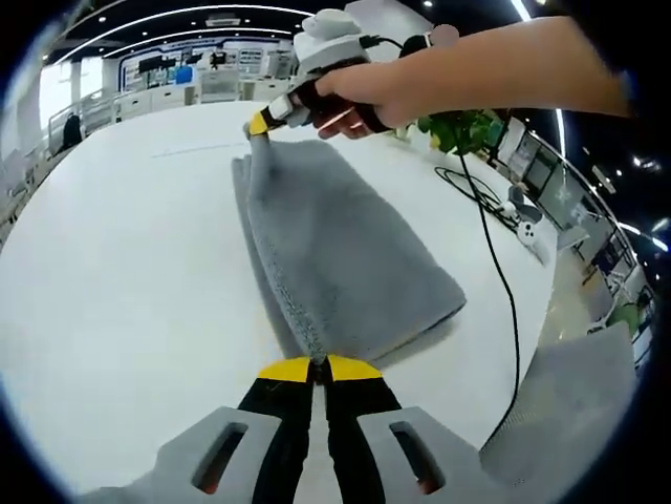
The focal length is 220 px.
depth of the spot at pixel (x=221, y=360)
A rough figure will do. Reply in plain English. Estimated at 5 inches.
Okay, the spot at pixel (x=203, y=145) versus the spot at pixel (x=446, y=119): which one's closer to the camera? Reply in plain English. That's the spot at pixel (x=203, y=145).
how far is the spot at pixel (x=302, y=372) from the spot at pixel (x=446, y=119) in real life
A rough figure will do. Reply in plain English. Around 27 inches, point to point.
How far is the spot at pixel (x=302, y=372) from me, looking through this camera? A rough figure will do. Reply in plain English. It's roughly 3 inches from the lens.
what depth is the spot at pixel (x=456, y=390) at
A rough figure will do. Reply in plain English. The spot at pixel (x=456, y=390) sits about 6 inches away.
